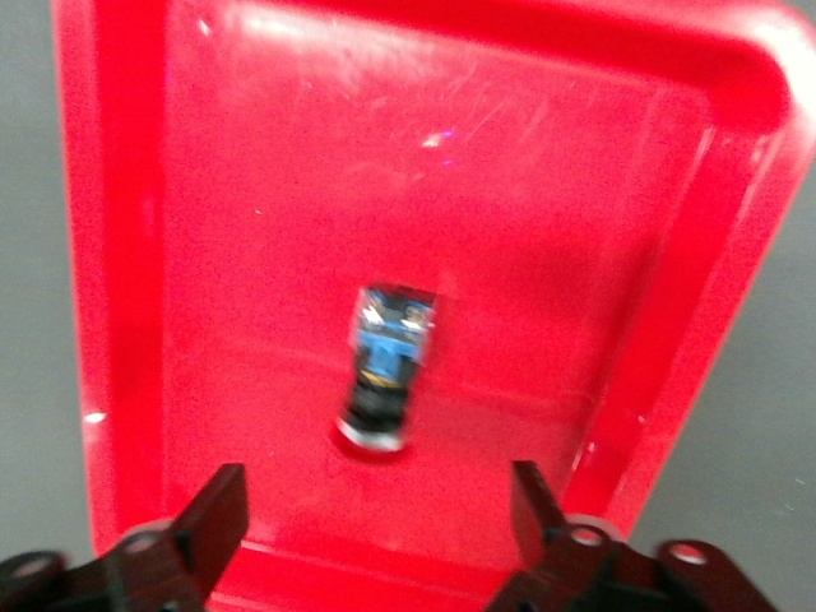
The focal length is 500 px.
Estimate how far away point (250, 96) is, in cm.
20.1
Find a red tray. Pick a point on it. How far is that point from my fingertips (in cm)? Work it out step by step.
Where the fingertips would meet: at (380, 498), depth ≈ 16.4 cm
Red tray: at (579, 171), depth ≈ 20.0 cm
Forward = object depth − fingertip depth = 20.0 − 16.4 = 3.6 cm
Right of the fingertips ≈ 7.8 cm
Down from the fingertips ≈ -11.9 cm
Straight-line distance = √(forward² + right² + down²) = √(3.6² + 7.8² + (-11.9)²) = 14.7 cm
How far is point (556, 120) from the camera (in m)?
0.194
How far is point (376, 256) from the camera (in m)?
0.220
